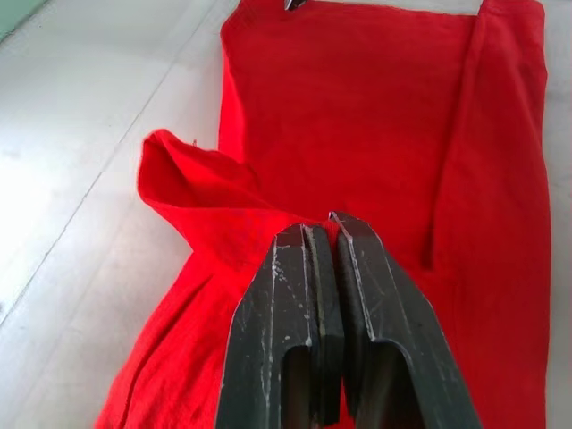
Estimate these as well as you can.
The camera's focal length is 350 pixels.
distance camera to the spot at (486, 50) ... 24.4 cm
the spot at (269, 42) camera depth ... 26.3 cm
viewer distance to the spot at (524, 208) ... 18.2 cm
viewer distance to the spot at (101, 134) ... 23.9 cm
the spot at (63, 232) distance from viewpoint ... 19.9 cm
estimated 3D distance, the spot at (495, 219) to the spot at (404, 49) ... 14.5 cm
real distance the spot at (486, 50) to the spot at (269, 42) ... 15.6 cm
